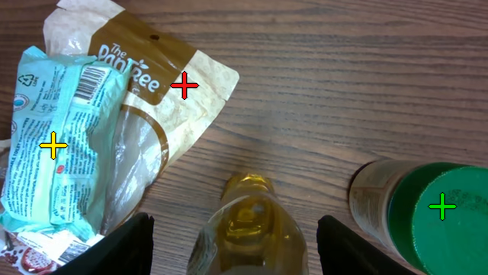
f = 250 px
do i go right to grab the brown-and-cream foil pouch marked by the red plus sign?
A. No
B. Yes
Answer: A
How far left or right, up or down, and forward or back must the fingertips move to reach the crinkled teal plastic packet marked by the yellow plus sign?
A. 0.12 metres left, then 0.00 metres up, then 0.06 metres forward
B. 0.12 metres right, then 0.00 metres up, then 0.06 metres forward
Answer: A
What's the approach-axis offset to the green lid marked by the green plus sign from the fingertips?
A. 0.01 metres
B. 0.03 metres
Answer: B
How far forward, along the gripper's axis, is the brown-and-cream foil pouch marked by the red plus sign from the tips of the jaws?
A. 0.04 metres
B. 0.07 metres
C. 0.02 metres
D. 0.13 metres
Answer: D
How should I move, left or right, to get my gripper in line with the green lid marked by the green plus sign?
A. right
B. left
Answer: A
